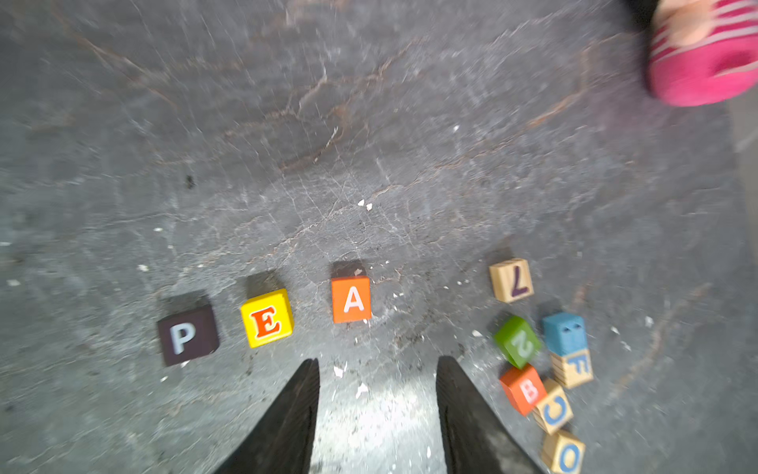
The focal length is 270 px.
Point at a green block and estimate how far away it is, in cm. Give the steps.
Location: (519, 344)
Edge pixels: (504, 354), (531, 328)
Span in the image = sqrt((531 - 504)^2 + (354 - 328)^2) = 37 px
Physical span: about 3.3 cm
Depth = focal length * physical span / span in the image = 270 * 3.3 / 37 = 24.1 cm
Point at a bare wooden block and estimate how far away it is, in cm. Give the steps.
Location: (511, 279)
Edge pixels: (507, 260), (515, 300)
Span in the image = sqrt((515 - 507)^2 + (300 - 260)^2) = 41 px
Physical span: about 3.4 cm
Depth = focal length * physical span / span in the image = 270 * 3.4 / 41 = 22.4 cm
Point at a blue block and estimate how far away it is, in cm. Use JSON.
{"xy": [564, 324], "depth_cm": 24.1}
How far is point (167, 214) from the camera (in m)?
0.192
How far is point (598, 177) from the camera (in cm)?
27.9
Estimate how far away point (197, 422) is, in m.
0.192
